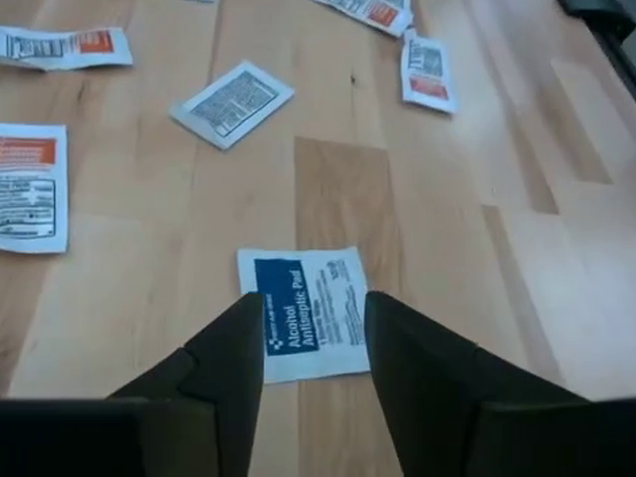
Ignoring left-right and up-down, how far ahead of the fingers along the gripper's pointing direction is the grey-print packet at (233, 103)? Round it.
12 cm.
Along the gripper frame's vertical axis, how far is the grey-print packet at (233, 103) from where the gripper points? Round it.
5 cm up.
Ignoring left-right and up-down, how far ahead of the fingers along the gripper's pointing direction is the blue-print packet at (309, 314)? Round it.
4 cm.
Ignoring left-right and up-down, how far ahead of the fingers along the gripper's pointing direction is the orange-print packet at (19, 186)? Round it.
6 cm.
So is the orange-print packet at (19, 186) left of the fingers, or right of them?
Left.
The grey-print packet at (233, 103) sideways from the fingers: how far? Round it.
3 cm to the left.
